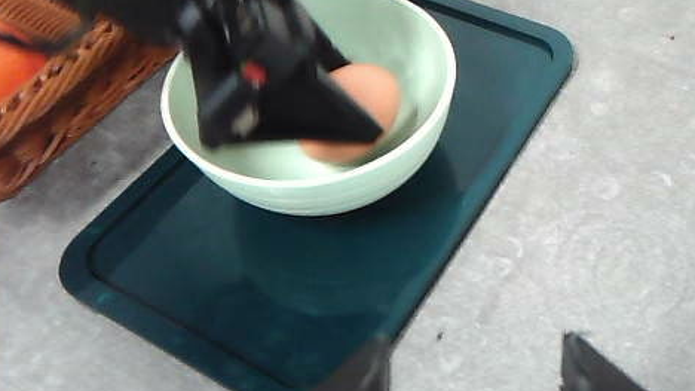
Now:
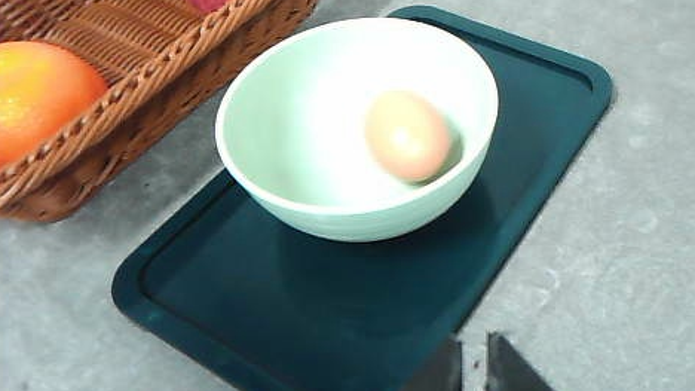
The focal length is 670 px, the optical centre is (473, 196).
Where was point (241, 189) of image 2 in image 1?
[192, 165]
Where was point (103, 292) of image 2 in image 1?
[50, 274]
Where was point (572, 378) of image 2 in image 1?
[536, 346]
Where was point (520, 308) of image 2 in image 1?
[483, 278]
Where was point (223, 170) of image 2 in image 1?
[172, 146]
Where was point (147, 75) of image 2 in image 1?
[88, 47]
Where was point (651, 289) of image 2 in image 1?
[613, 255]
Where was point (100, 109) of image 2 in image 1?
[38, 83]
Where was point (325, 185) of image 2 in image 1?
[281, 158]
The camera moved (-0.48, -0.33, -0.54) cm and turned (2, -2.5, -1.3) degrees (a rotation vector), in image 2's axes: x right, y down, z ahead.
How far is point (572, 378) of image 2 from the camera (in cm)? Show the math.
In image 1: (536, 346)
Lens distortion: small
Without the rotation = (536, 346) rotated by (-2, 2.5, 1.3) degrees = (563, 373)
Shift in x = 563 − 572 = -9 px, too small to triangulate
Depth ≈ 29.9 cm
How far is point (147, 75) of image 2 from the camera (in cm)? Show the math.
In image 1: (88, 47)
Lens distortion: small
Without the rotation = (88, 47) rotated by (-2, 2.5, 1.3) degrees = (132, 66)
Shift in x = 132 − 147 = -15 px
Pixels from centre = 132 − 473 = -341 px
Depth = (focal length × move right − pixels from centre × move ahead) / shift = (670 × (-0.48) − (-341) × (-0.54)) / (-15) = (-321.6 − 184.14) / (-15) = -505.74 / (-15) = 33.7 cm
